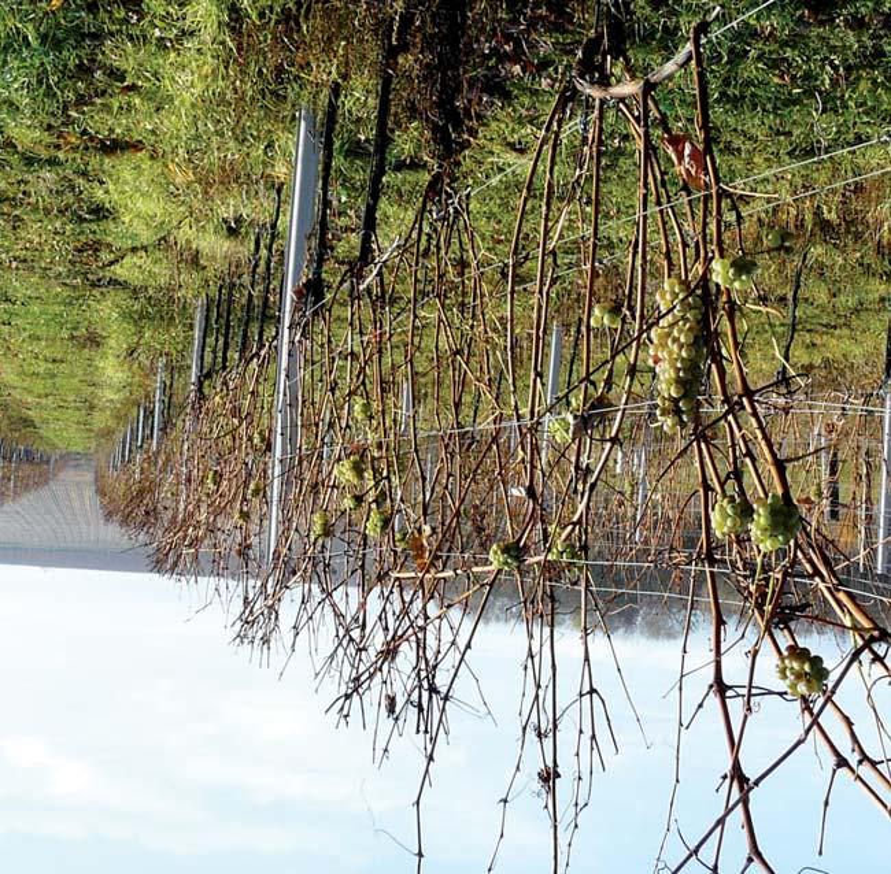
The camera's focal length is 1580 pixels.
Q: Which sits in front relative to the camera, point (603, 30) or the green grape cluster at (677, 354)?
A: green grape cluster at (677, 354)
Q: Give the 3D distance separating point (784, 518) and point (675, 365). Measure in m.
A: 0.22
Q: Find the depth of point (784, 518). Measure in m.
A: 1.65
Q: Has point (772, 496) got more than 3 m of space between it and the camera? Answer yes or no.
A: no
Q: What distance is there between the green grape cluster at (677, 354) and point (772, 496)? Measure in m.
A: 0.20
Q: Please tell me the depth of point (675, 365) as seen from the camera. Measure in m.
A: 1.76
